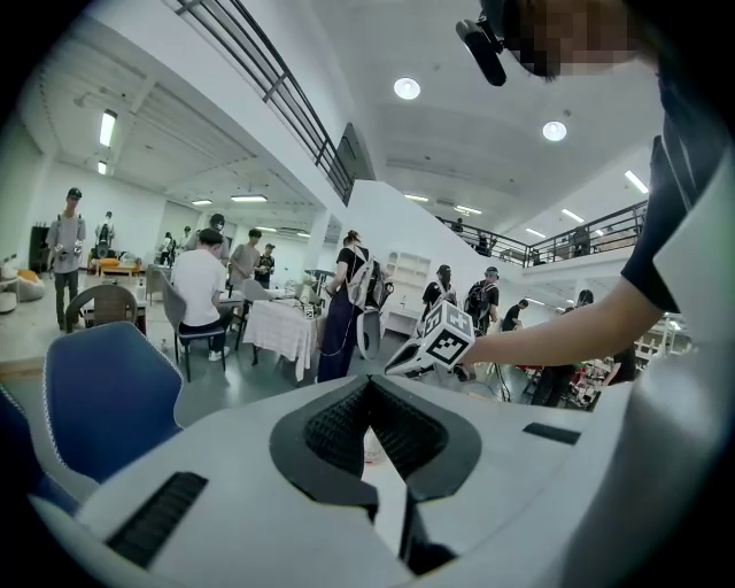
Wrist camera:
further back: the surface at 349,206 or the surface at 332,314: surface at 349,206
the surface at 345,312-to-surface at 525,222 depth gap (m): 4.64
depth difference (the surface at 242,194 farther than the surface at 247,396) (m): 2.64
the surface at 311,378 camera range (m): 1.81
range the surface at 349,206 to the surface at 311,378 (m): 4.54
